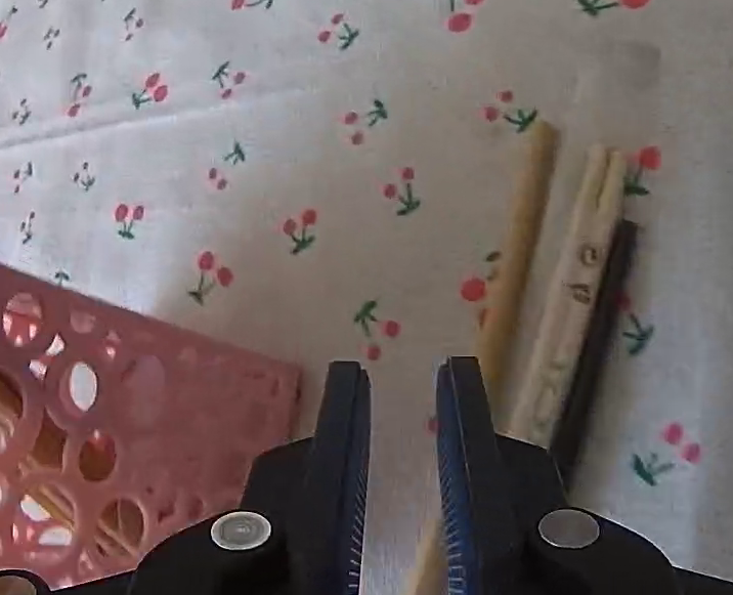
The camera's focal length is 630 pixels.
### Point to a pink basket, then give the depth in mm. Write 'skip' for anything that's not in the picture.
<72, 409>, 130 mm

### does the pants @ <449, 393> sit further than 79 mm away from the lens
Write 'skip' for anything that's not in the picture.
skip

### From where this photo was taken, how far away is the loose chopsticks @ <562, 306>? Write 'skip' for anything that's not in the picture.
I'd say 151 mm.

